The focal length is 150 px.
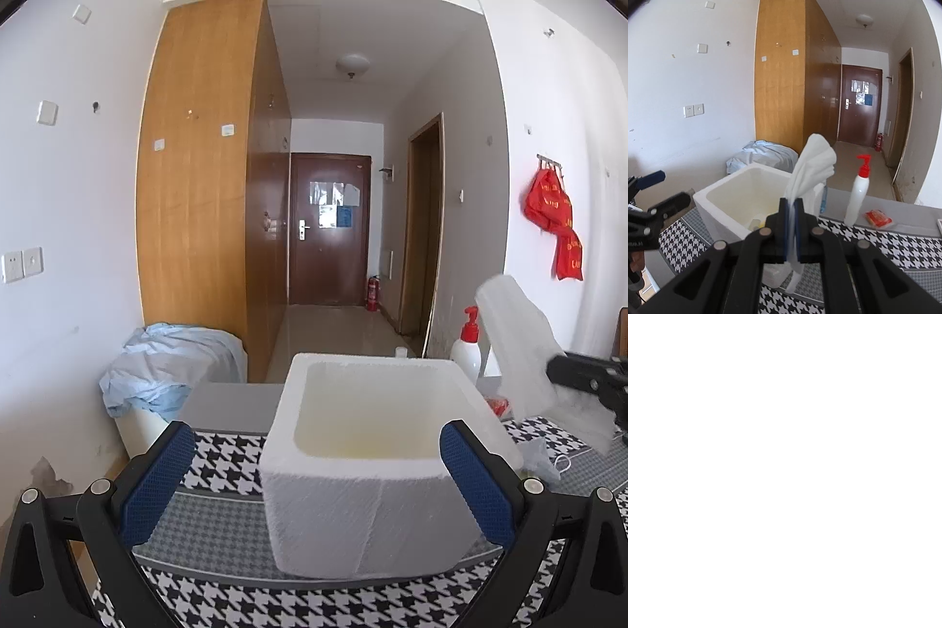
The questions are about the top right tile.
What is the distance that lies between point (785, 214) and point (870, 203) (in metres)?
0.457

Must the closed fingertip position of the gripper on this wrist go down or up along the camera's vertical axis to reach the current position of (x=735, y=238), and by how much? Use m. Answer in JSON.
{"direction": "down", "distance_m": 0.064}

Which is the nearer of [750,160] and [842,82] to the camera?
[750,160]

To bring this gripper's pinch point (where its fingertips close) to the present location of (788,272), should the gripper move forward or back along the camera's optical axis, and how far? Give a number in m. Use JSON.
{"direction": "forward", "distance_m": 0.095}

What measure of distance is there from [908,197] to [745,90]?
2.089 metres

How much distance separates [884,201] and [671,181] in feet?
4.278

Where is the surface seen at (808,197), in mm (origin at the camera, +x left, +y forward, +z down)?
(-21, 132, 37)

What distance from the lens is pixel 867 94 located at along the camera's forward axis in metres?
2.963

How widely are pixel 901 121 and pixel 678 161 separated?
3060mm

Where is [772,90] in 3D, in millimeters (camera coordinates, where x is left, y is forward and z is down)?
(135, 1421, -689)

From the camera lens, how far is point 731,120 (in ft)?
4.401

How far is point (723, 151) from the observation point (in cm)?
132.4

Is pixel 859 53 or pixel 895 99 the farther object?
pixel 859 53

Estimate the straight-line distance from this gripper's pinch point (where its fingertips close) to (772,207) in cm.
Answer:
23.2

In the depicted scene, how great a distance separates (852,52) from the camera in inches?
106.80

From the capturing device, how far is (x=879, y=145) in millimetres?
3034

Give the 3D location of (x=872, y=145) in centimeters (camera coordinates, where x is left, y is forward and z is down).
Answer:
(-222.6, 332.6, -31.9)

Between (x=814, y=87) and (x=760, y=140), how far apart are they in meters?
0.872

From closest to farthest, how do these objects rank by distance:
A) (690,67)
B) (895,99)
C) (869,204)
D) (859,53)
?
(869,204) → (690,67) → (895,99) → (859,53)

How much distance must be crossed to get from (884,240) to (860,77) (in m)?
3.740

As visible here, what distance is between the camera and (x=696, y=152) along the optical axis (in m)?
1.062

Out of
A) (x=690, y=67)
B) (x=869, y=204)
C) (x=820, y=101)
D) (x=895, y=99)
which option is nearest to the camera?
(x=869, y=204)

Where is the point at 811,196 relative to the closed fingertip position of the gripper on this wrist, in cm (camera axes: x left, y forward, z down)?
(-1.9, 0.9, -0.5)

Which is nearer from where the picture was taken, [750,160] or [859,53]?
[750,160]

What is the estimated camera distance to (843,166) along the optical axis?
2338mm

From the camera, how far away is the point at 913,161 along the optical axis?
1.187m

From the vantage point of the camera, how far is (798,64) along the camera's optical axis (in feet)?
3.931
